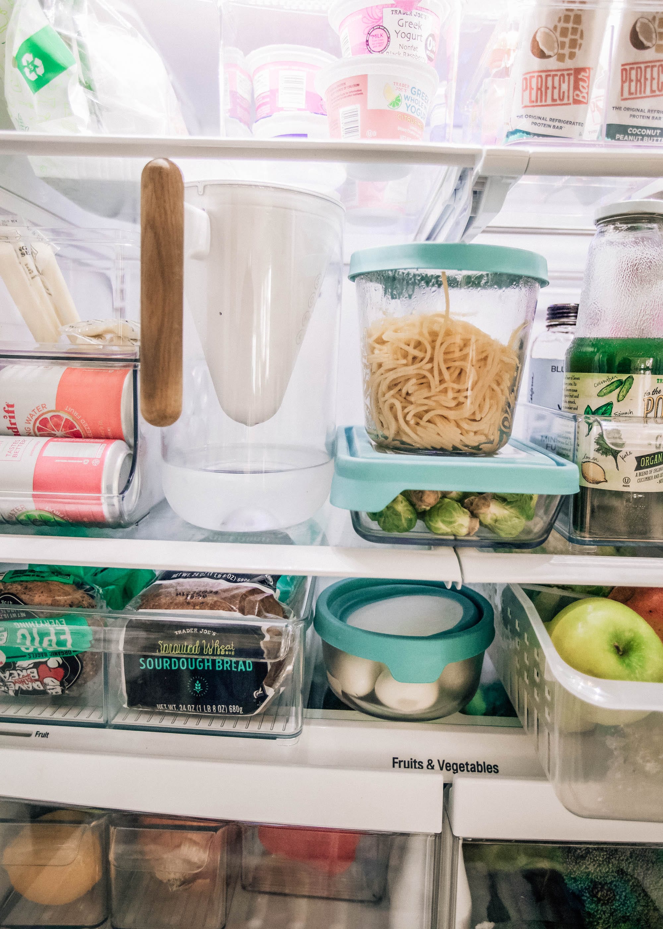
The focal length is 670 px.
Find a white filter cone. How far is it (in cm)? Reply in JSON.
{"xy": [257, 288], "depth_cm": 52.3}
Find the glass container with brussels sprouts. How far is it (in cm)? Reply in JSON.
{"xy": [451, 494], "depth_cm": 53.8}
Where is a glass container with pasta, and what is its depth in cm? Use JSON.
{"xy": [444, 343], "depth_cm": 52.2}
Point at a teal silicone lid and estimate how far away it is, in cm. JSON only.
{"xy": [441, 472], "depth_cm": 50.4}
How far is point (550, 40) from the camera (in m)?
0.532
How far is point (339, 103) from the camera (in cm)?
57.1
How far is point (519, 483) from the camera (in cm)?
50.4
